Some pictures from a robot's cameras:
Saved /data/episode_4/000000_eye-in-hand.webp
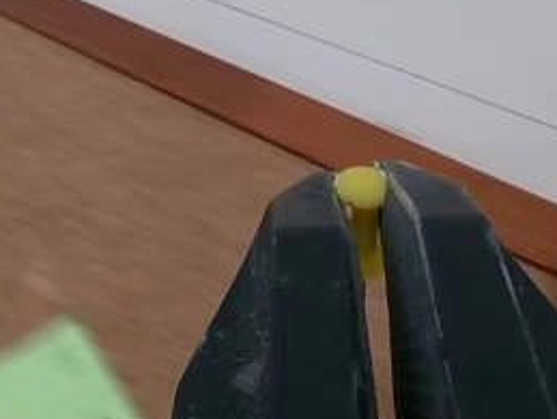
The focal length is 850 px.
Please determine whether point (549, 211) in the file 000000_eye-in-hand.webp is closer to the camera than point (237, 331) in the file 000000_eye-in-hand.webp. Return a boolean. False
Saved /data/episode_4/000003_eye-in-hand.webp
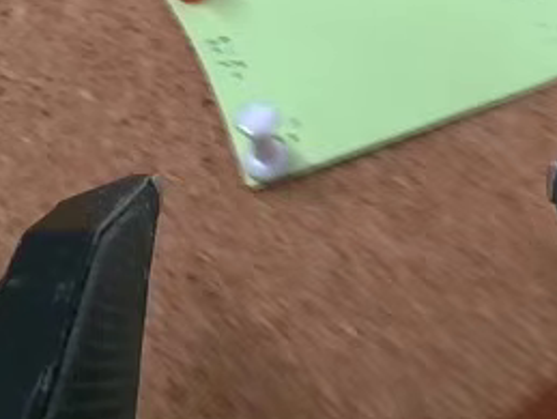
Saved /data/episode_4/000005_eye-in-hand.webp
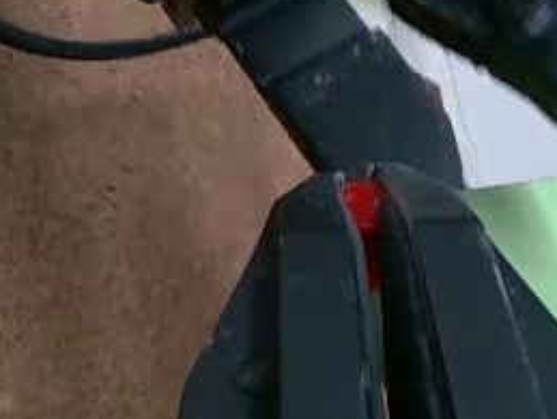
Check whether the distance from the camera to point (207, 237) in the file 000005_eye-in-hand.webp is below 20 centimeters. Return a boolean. False
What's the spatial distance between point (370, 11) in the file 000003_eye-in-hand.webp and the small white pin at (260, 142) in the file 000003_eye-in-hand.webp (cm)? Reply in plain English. About 4 centimeters.
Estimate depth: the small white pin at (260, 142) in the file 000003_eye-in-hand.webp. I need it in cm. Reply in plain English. Close to 13 centimeters.
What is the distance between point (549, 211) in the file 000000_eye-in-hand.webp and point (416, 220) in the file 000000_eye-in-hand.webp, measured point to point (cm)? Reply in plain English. approx 12 centimeters
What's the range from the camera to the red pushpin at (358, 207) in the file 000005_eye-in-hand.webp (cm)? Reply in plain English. It's 9 centimeters away.
